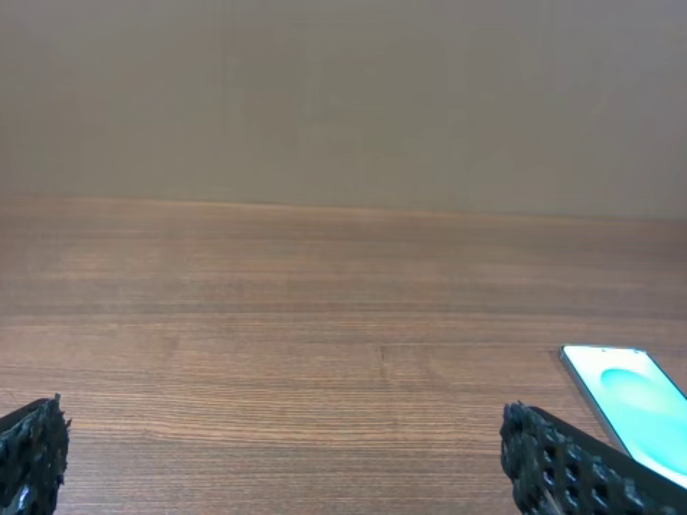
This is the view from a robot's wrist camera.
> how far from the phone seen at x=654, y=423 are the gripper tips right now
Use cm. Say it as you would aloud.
thirty-four centimetres
